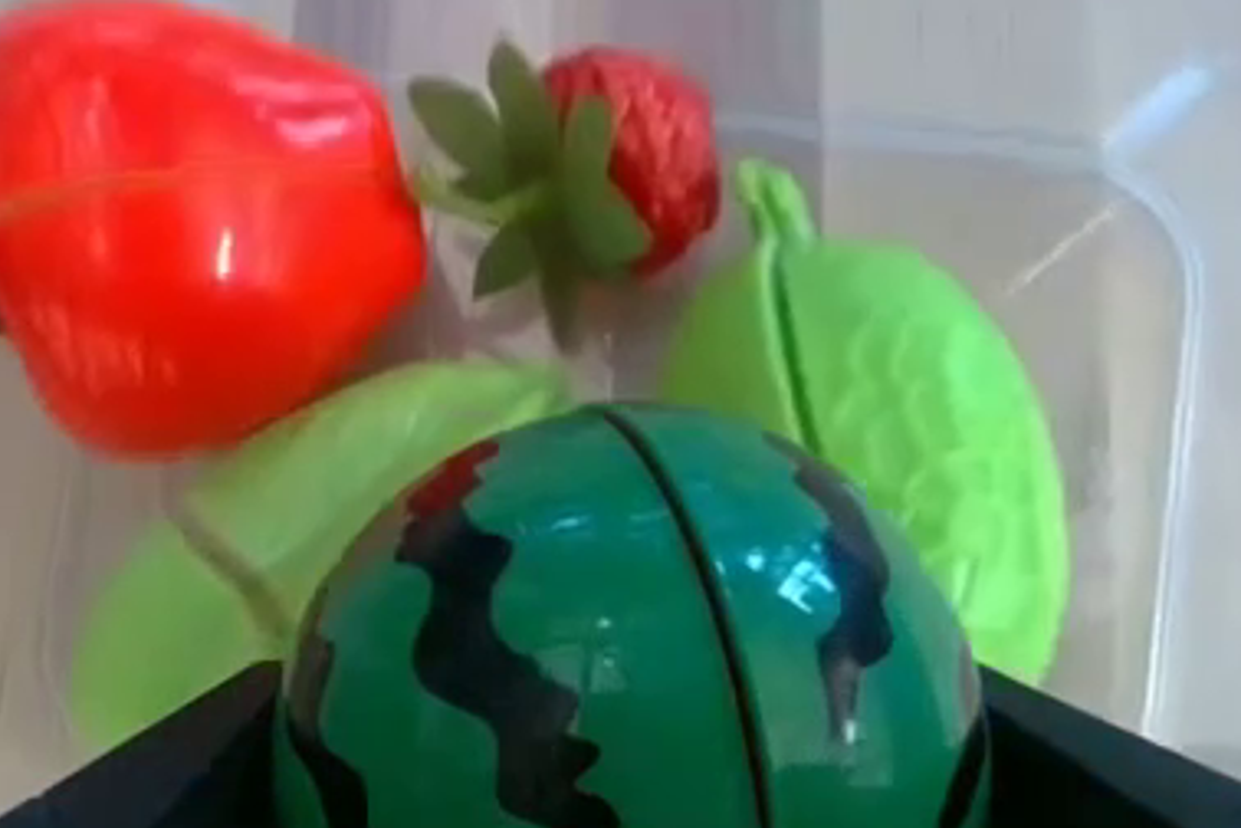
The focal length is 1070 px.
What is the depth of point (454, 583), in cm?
7.7
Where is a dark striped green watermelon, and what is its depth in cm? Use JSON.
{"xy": [635, 734], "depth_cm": 7.0}
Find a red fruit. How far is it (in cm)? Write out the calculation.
Pixel: (664, 162)
Endpoints: (606, 47), (696, 237)
Apparent size = sqrt((696 - 606)**2 + (237 - 47)**2) = 210 px
Real size ~ 2.7 cm
Distance = focal length * real size / apparent size = 1070 * 2.7 / 210 = 13.8 cm
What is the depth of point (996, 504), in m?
0.122
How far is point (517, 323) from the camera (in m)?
0.171
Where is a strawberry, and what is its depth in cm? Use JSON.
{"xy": [576, 146], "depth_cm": 13.9}
